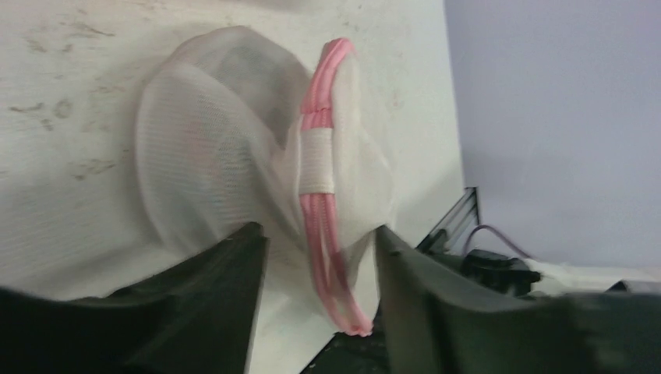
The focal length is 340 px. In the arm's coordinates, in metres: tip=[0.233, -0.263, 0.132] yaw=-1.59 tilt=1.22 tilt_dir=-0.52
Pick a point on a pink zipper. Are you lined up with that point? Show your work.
Pink zipper: at (324, 222)
Where the gripper would land, going straight down: (317, 229)
Error right in the image ≈ -0.009 m (measured in the arm's xy plane; from this camera angle, the point appears right of the landing spot)
Error up in the image ≈ 0.003 m
Image right, in the arm's axes = (cos(yaw), sin(yaw)) = (cos(-1.59), sin(-1.59)) = (-0.019, -1.000)
Image up, in the arm's axes = (-sin(yaw), cos(yaw)) = (1.000, -0.019)
Move = error right × image right + error up × image up = -0.009 × (-0.019, -1.000) + 0.003 × (1.000, -0.019) = (0.003, 0.009) m
Target = tip + move = (0.233, -0.263) + (0.003, 0.009) = (0.236, -0.254) m
Length of the move = √(0.003² + 0.009²) = 0.009 m
Lined up (within 0.02 m)? 0.009 < 0.02, so yes
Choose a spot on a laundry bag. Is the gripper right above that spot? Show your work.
Laundry bag: at (263, 146)
Where the gripper would land, going straight down: (317, 229)
Error right in the image ≈ -0.006 m
Error up in the image ≈ 0.040 m
Image right, in the arm's axes = (cos(yaw), sin(yaw)) = (cos(-1.59), sin(-1.59)) = (-0.019, -1.000)
Image up, in the arm's axes = (-sin(yaw), cos(yaw)) = (1.000, -0.019)
Move = error right × image right + error up × image up = -0.006 × (-0.019, -1.000) + 0.040 × (1.000, -0.019) = (0.040, 0.005) m
Target = tip + move = (0.233, -0.263) + (0.040, 0.005) = (0.273, -0.258) m
Length of the move = √(0.040² + 0.005²) = 0.040 m
Lined up (within 0.02 m)? 0.040 ≥ 0.02, so no
